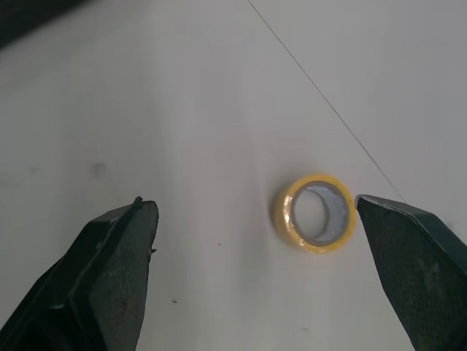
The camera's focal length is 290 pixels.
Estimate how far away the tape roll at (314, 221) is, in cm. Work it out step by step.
Real size ≈ 4.3 cm
Endpoints: (314, 175), (314, 251)
Size in pixels = 251 - 175 = 76 px
Depth = focal length * real size / size in pixels = 290 * 4.3 / 76 = 16.4 cm
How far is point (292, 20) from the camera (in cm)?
19.5
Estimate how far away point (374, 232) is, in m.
0.088
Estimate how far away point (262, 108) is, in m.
0.177
